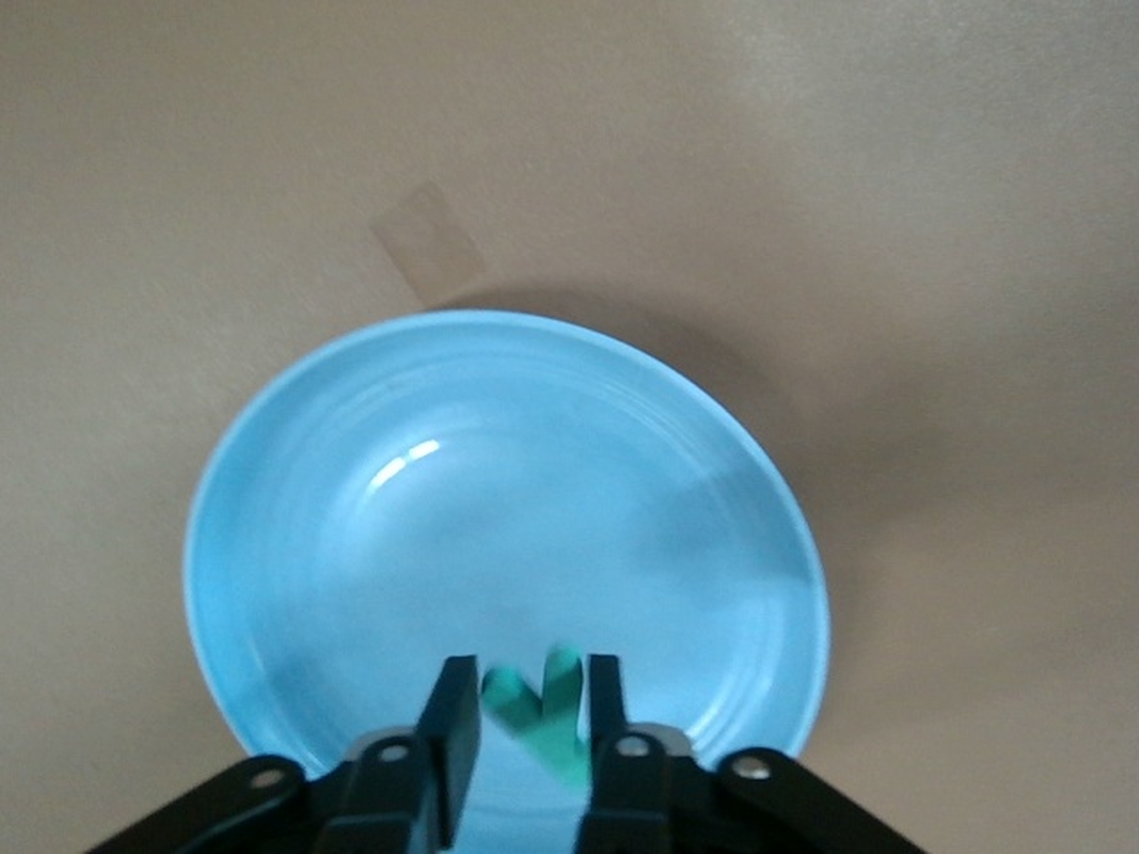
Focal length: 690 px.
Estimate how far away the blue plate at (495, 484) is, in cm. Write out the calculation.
Physical size: about 18.4 cm
Edges: (188, 548), (807, 532)
Size in the image = sqrt((807 - 188)^2 + (548 - 532)^2) = 619 px
Distance from the camera = focal length * physical size / size in the image = 690 * 18.4 / 619 = 20.5 cm
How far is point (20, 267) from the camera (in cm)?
22.0
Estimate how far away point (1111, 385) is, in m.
0.191
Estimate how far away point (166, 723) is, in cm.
26.4
